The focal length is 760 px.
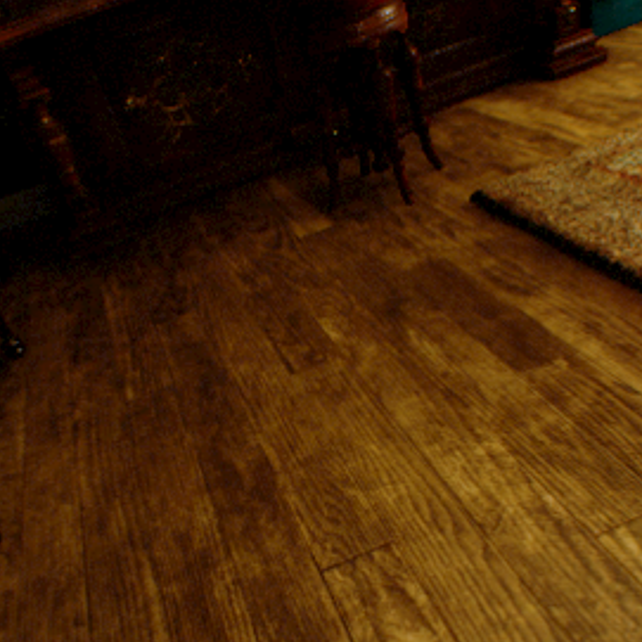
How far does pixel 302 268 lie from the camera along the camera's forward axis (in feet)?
8.88

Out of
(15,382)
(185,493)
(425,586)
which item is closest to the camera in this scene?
(425,586)

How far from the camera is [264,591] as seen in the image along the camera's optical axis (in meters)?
1.39

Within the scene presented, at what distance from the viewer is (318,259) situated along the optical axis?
2.74 metres

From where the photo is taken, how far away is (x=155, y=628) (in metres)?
1.37

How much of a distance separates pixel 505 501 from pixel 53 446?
1286 millimetres

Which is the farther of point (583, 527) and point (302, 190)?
point (302, 190)

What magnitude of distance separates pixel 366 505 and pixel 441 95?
2801mm

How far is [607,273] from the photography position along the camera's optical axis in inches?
82.8

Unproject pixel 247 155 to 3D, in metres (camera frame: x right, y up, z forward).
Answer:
(-0.35, 0.74, 3.74)

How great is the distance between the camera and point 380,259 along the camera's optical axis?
2.60 meters

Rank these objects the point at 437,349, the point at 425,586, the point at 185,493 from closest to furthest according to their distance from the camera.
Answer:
the point at 425,586 → the point at 185,493 → the point at 437,349

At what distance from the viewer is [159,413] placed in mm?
2094

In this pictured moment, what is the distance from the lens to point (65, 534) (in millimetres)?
1714

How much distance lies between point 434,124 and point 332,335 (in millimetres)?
1858

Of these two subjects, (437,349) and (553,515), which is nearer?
(553,515)

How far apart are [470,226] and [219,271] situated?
0.93 metres

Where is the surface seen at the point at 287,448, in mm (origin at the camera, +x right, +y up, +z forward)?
(-81, -315, 1787)

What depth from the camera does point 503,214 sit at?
2594mm

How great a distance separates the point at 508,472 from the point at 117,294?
1912mm

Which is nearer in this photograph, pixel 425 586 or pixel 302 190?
pixel 425 586

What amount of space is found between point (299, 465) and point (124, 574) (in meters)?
0.46

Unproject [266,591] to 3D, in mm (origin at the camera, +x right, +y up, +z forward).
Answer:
(-106, -524, 1392)
